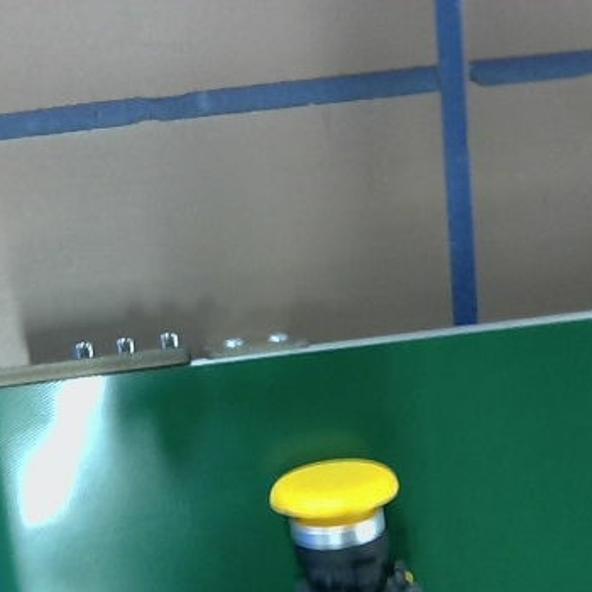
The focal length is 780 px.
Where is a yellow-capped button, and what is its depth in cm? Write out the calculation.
Location: (335, 491)
Opposite edges: (271, 492), (396, 492)
Span in the image = 396 - 271 = 125 px
True span ≈ 4.0 cm
Distance from the camera = focal length · true span / span in the image = 780 · 4.0 / 125 = 25.0 cm
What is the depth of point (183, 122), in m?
0.313
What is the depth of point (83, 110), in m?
0.313
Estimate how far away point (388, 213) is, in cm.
31.7
